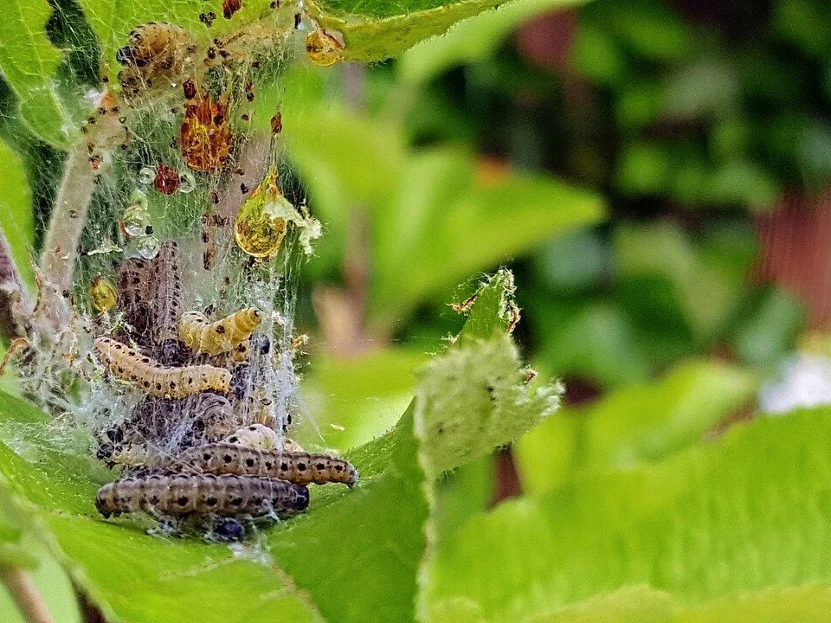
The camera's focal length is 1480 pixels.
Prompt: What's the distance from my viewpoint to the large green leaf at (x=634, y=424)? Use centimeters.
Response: 21.2 centimetres.

